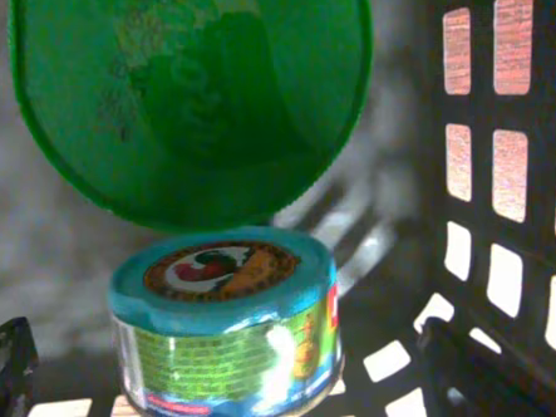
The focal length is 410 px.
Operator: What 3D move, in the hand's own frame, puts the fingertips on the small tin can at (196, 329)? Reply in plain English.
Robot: The move that takes the tool tip to the small tin can at (196, 329), in its own frame, is 0.007 m left, 0.006 m up and 0.003 m back.
